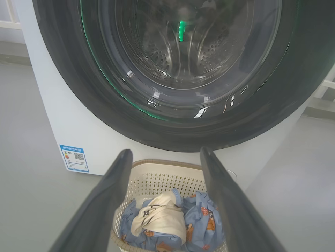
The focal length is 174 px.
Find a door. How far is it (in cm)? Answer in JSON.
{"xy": [296, 87], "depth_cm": 28.8}
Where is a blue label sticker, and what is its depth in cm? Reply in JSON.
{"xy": [74, 158], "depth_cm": 49.3}
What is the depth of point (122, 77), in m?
0.35
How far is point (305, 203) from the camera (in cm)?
58.6
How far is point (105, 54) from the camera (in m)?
0.32
